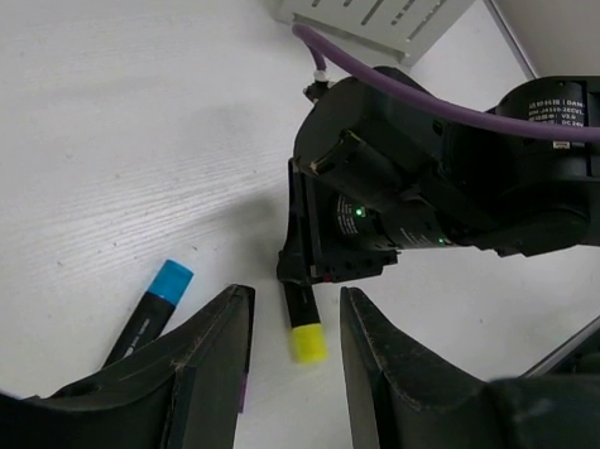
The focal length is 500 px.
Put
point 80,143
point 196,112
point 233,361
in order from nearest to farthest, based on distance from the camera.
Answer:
point 233,361 → point 80,143 → point 196,112

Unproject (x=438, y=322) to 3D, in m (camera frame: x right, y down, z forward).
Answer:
(0.145, 0.102, 0.508)

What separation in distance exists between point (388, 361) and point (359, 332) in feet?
0.056

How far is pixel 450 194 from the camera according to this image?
0.256 metres

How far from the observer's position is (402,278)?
1.670 ft

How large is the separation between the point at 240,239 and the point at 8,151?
19.9 cm

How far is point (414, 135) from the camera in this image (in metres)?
0.245

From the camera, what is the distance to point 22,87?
1.380ft

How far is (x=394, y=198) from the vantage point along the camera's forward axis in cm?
27.4

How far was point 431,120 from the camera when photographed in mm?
257

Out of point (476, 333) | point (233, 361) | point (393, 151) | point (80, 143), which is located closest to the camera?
point (233, 361)

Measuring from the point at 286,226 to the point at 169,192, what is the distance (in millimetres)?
112

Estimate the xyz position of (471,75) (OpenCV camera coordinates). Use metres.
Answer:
(0.237, -0.206, 0.681)

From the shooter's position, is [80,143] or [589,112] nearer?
[589,112]

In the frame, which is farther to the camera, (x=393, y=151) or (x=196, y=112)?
(x=196, y=112)

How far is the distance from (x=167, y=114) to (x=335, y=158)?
0.869 ft

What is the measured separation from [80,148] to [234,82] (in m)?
0.169

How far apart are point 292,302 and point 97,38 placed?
0.303 metres

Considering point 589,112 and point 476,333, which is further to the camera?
point 476,333

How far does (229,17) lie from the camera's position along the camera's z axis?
539 millimetres

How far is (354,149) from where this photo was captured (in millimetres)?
251

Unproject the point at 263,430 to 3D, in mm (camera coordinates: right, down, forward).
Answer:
(-30, 169, 398)

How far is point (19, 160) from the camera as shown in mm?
398
